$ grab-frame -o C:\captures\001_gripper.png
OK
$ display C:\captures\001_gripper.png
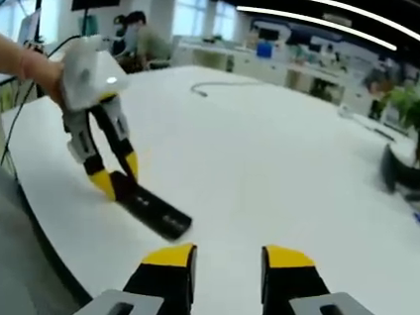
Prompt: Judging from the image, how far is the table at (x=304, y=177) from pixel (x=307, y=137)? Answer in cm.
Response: ~20.1 cm

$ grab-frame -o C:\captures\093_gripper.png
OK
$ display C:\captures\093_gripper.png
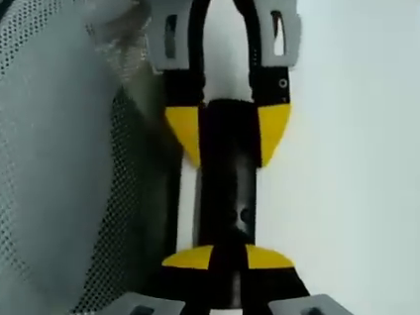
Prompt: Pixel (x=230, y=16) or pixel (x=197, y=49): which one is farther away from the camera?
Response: pixel (x=230, y=16)

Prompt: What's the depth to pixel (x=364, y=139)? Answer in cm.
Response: ~14.9 cm

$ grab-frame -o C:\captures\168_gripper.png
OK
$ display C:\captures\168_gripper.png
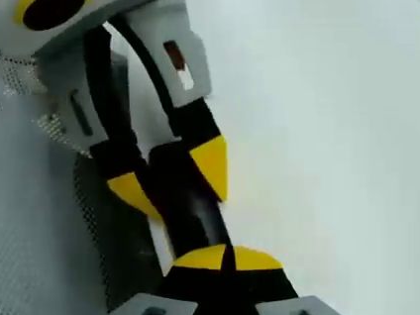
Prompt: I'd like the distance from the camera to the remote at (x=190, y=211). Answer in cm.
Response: ~13.8 cm

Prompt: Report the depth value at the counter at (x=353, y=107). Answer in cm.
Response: ~14.9 cm

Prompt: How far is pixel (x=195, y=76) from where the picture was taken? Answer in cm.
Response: ~9.8 cm

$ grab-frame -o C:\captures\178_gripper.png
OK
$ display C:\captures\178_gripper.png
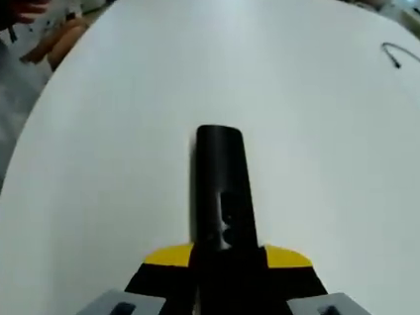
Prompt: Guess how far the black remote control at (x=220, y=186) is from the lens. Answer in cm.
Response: ~12.2 cm

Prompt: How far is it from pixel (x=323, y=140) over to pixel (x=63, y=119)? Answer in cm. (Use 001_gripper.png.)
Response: ~59.0 cm

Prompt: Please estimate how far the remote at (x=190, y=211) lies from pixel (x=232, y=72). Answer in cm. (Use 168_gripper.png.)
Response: ~12.7 cm

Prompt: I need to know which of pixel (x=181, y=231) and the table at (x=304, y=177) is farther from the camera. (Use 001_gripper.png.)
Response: the table at (x=304, y=177)

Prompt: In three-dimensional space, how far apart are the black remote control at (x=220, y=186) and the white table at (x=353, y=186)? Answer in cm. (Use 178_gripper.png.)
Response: ~12.2 cm

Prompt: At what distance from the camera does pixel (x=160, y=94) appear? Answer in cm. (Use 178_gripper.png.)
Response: ~21.6 cm

